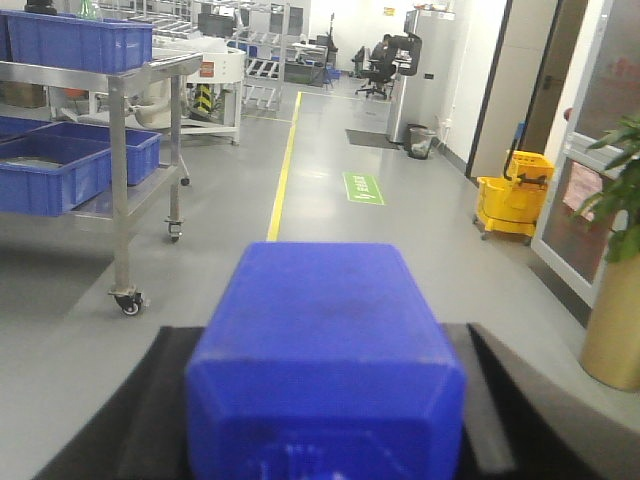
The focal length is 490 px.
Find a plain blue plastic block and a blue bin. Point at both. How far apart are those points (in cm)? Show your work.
Plain blue plastic block: at (325, 374), depth ≈ 7.2 cm
Blue bin: at (32, 190), depth ≈ 152.8 cm
Offset across the image ≈ 87.9 cm
Depth offset = 152.8 - 7.2 = 145.6 cm
Total distance = sqrt(offset across the image^2 + depth offset^2) = sqrt(87.9^2 + 145.6^2) = 170.1 cm
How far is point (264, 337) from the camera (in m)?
0.080
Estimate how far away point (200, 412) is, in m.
0.069
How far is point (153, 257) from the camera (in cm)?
228.6
